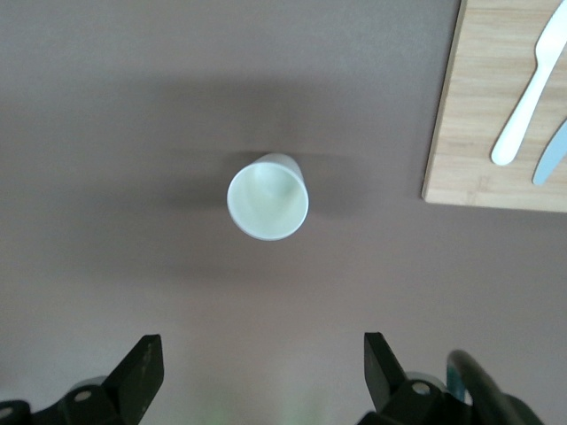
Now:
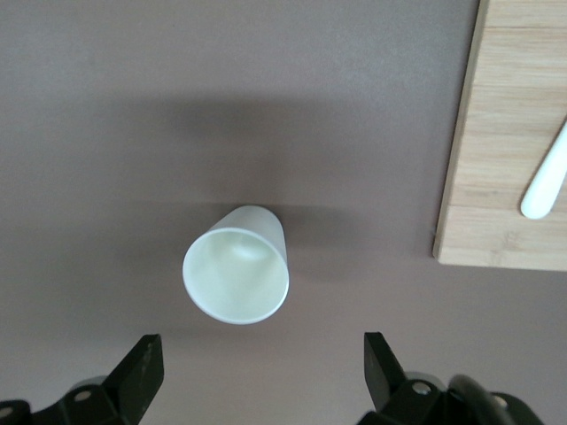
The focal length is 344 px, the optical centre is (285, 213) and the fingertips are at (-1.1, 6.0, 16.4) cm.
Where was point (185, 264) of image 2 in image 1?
[230, 191]
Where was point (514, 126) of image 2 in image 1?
[487, 89]
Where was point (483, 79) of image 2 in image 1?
[464, 50]
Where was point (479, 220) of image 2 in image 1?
[458, 167]
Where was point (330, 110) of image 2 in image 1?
[341, 75]
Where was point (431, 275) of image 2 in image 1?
[419, 213]
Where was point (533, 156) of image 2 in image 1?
[502, 114]
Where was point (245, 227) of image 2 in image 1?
[277, 163]
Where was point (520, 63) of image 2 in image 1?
[493, 38]
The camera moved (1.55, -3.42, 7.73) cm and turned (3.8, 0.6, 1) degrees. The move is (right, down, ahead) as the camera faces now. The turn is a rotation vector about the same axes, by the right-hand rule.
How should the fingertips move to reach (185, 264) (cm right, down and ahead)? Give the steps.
Match in image 1: (230, 191)
Lens distortion: small
Without the rotation = (230, 191) rotated by (-3.8, -0.6, -1) degrees = (226, 215)
Parallax in y = 215 − 264 = -49 px
Pixels from centre = 215 − 213 = 2 px
Depth = (focal length × move down − pixels from centre × move ahead) ÷ parallax = (344 × (-3.42) − 2 × 7.73) ÷ (-49) = (-1176.48 − 15.46) ÷ (-49) = -1191.94 ÷ (-49) = 24.3 cm
Right of the camera = (x − centre x) × depth ÷ focal length = (185 − 285) × 24.3 ÷ 344 = -7.1 cm
Down from the camera = (y − centre y) × depth ÷ focal length = (264 − 213) × 24.3 ÷ 344 = 3.6 cm
Offset = (right, down, depth) − fingertips = (-7.1, 3.6, 24.3) − (-1.1, 6.0, 16.4) = (-6.0, -2.4, 7.9) cm
Is that point where the fingertips would close? no
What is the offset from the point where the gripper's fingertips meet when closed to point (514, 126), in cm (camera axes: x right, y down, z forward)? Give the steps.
Match in image 1: (487, 89)
Lens distortion: small
Without the rotation = (487, 89) rotated by (-3.8, -0.6, -1) degrees = (476, 112)
Parallax in x = 476 − 514 = -38 px
Pixels from centre = 476 − 285 = 191 px
Depth = (focal length × move right − pixels from centre × move ahead) ÷ parallax = (344 × 1.55 − 191 × 7.73) ÷ (-38) = (533.2 − 1476.43) ÷ (-38) = -943.23 ÷ (-38) = 24.8 cm
Right of the camera ≈ 16.7 cm
Down from the camera ≈ -6.4 cm
Offset = (right, down, depth) − fingertips = (16.7, -6.4, 24.8) − (-1.1, 6.0, 16.4) = (17.8, -12.4, 8.4) cm
Is that point where the fingertips would close? no
